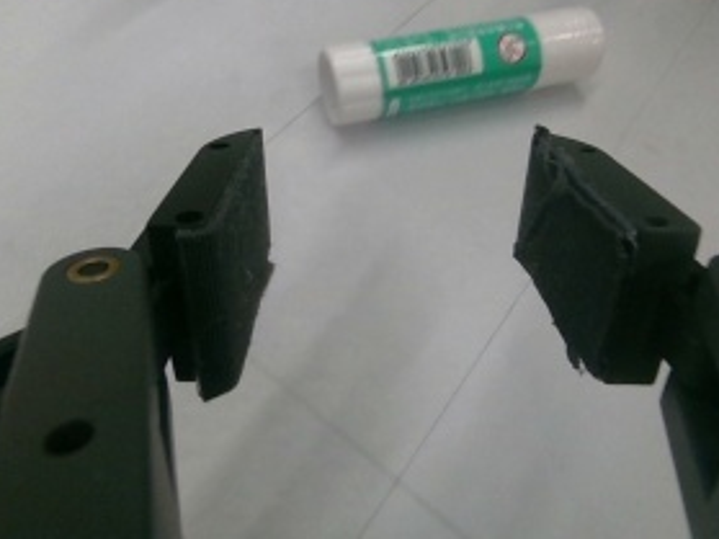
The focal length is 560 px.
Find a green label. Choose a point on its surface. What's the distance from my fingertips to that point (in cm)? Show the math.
Where the fingertips would meet: at (382, 205), depth ≈ 10.8 cm
Green label: at (447, 68), depth ≈ 17.7 cm
Ahead = object depth - fingertip depth = 17.7 - 10.8 = 6.9 cm
Right of the fingertips ≈ 2.3 cm
Down from the fingertips ≈ -4.6 cm
Total distance = √(ahead² + right² + down²) = √(6.9² + 2.3² + (-4.6)²) = 8.6 cm
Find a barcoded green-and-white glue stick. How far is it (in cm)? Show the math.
Position in the image: (408, 73)
Edge pixels: (457, 30), (469, 99)
Size in pixels = √((469 - 457)² + (99 - 30)²) = 70 px
Physical size ≈ 2.2 cm
Distance = focal length · physical size / size in pixels = 560 · 2.2 / 70 = 17.6 cm
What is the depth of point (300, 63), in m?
0.20
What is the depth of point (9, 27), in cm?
19.6
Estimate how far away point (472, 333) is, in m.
0.16
